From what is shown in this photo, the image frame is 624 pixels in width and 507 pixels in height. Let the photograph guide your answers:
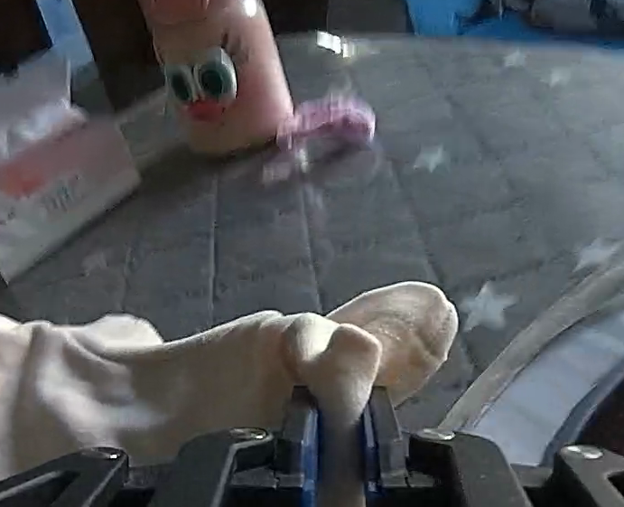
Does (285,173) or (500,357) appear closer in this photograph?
(500,357)

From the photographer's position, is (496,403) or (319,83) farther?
(319,83)

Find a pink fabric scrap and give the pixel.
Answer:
(333, 121)

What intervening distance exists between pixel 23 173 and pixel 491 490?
1.293 ft

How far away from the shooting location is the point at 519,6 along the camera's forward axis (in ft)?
4.981

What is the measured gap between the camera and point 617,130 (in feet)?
1.226

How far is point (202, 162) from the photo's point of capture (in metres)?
0.474

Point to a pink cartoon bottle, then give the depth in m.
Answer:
(216,49), 0.421 m

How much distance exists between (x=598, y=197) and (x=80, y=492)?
0.311 m

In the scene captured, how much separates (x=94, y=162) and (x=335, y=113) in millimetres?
165

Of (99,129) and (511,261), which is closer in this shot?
(511,261)

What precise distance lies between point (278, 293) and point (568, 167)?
17.6 cm

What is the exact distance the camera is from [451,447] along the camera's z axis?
0.096 m

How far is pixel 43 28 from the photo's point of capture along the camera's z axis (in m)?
4.146

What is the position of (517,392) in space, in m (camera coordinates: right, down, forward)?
(0.078, 0.053, 0.244)

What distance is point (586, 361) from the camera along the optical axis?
0.809 ft

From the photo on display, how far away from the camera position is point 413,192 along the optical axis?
373 millimetres

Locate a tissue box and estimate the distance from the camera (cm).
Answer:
(49, 184), 41.2 cm

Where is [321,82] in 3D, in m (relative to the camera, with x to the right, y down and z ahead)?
(0.008, -0.140, 0.542)

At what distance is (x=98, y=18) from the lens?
9.999 ft
